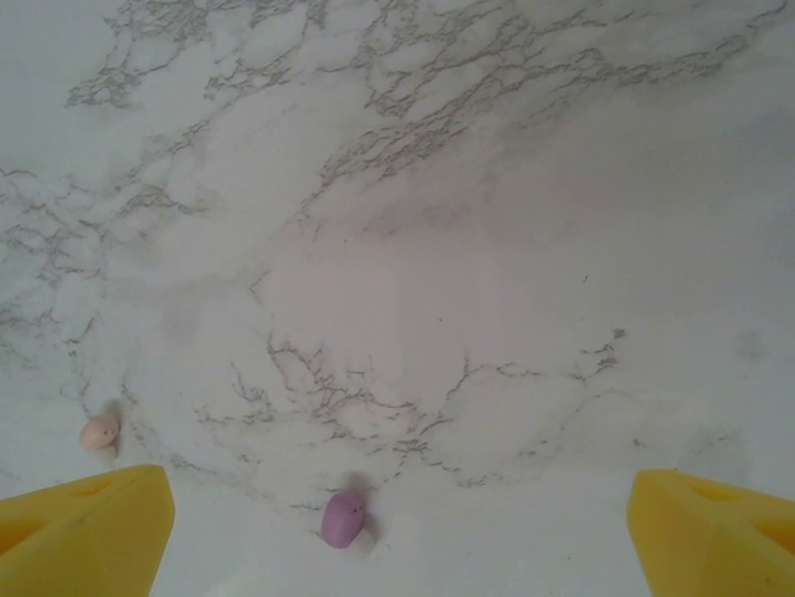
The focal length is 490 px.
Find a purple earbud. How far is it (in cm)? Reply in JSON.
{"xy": [344, 518], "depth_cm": 19.2}
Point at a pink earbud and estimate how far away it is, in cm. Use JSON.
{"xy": [99, 432], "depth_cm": 25.5}
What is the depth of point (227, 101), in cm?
24.2
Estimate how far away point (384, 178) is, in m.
0.203
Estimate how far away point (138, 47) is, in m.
0.273
